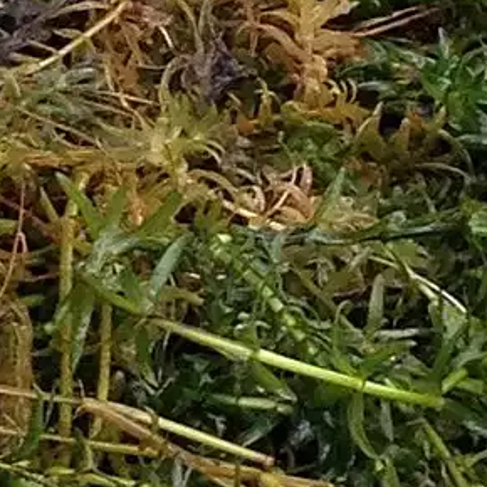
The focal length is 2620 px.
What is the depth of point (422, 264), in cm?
83.4
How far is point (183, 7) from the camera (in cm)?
91.4
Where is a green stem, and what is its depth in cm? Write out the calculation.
Position in the image: (299, 368)
Endpoints: (151, 321), (440, 408)
Size in the image = sqrt((440 - 151)^2 + (408 - 321)^2) = 302 px
Actual size ≈ 9.0 cm
Depth = focal length * actual size / size in the image = 2620 * 9.0 / 302 = 78.1 cm
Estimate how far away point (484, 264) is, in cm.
83.2
